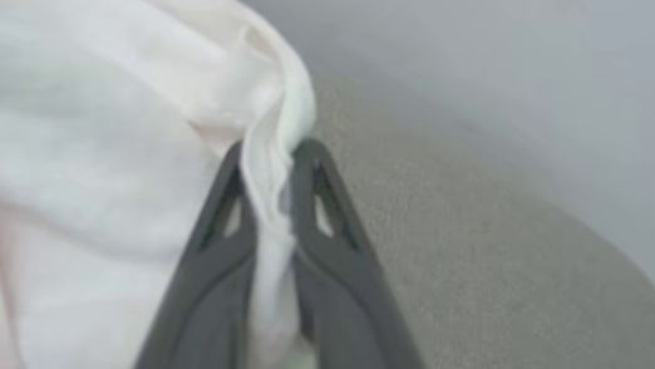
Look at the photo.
Depth to point (437, 294), please. Round it. Tell me briefly.
It's roughly 40 cm from the lens.
Tell me which of point (404, 77) and point (591, 339) is more distant from the lens. Tell me briefly.
Point (404, 77), by depth.
is point (649, 244) further away than 30 cm from cam
Yes or no?
Yes.
Checking: how far is point (453, 330) from my camera right now? Round it. Tell me briefly.
The depth is 39 cm.
What's the range from the camera to point (651, 5)? Round it. Tell me briefly.
The camera is 49 cm from point (651, 5).
Please give distance of point (404, 77) from point (437, 294). Round it. Tell me briefly.
I'd say 27 cm.
Point (525, 146) is how far from the camera? Round it. Tell me briefly.
About 64 cm.
